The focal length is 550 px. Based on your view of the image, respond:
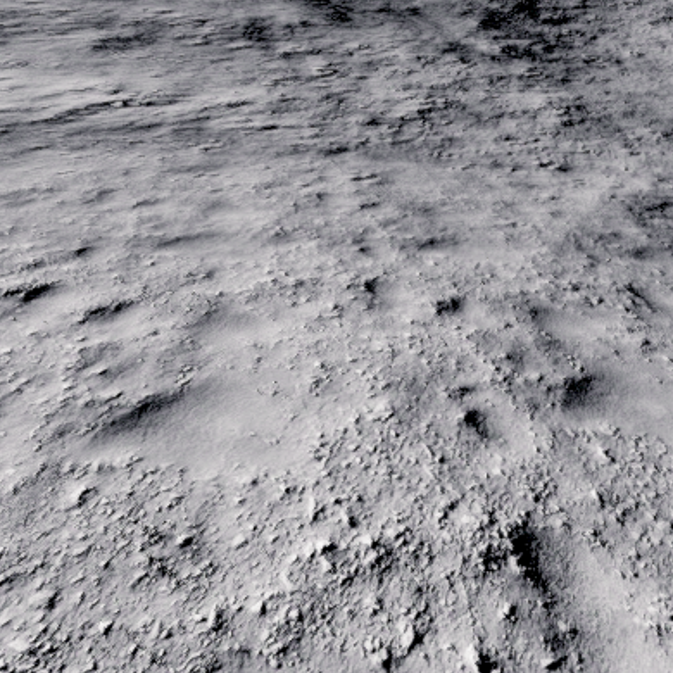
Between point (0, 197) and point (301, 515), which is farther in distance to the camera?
point (0, 197)

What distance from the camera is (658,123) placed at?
71.7 feet

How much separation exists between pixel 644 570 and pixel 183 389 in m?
3.75

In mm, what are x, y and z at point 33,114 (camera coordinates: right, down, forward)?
(-8725, -6404, 15121)

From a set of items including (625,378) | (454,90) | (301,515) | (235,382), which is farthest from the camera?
(454,90)

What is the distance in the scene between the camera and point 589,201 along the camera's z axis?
1281 cm

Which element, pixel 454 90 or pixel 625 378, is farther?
pixel 454 90

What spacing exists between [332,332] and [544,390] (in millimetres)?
2259

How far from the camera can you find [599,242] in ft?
34.0

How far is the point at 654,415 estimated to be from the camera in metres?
5.49

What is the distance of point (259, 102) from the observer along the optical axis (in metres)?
18.4

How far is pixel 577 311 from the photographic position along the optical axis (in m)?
7.41

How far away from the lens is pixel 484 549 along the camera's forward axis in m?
3.82

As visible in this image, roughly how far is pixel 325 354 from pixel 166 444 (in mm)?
1898

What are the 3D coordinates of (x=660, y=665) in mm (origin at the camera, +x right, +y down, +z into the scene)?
(1767, 1766, 3296)

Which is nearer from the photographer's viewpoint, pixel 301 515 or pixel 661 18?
pixel 301 515

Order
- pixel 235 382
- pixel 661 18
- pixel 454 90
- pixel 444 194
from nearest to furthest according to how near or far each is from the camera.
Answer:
1. pixel 235 382
2. pixel 444 194
3. pixel 454 90
4. pixel 661 18

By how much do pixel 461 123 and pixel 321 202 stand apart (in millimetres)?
10718

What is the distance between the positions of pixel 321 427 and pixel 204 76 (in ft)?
67.8

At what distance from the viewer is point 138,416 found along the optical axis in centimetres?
470

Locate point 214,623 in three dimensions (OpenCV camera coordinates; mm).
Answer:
(-673, 1558, 3274)

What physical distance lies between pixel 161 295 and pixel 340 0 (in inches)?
1622

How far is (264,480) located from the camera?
165 inches
